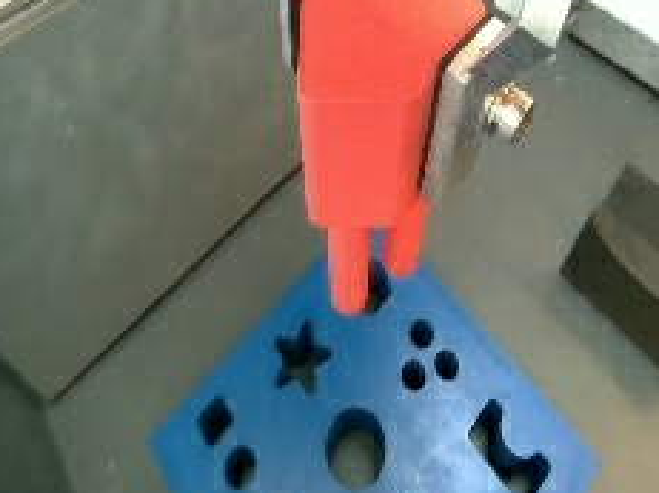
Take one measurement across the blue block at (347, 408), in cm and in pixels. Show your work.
Real size ≈ 27.9 cm
Edge pixels: (178, 408), (552, 408)
Size in pixels = 552 − 178 = 374 px
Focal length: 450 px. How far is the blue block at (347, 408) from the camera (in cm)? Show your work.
Depth = focal length × real size / size in pixels = 450 × 27.9 / 374 = 33.6 cm
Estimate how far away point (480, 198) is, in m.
0.47
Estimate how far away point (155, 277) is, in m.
0.43
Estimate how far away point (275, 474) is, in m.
0.31
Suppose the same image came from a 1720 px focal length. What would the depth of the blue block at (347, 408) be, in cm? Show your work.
Depth = focal length × real size / size in pixels = 1720 × 27.9 / 374 = 128.3 cm
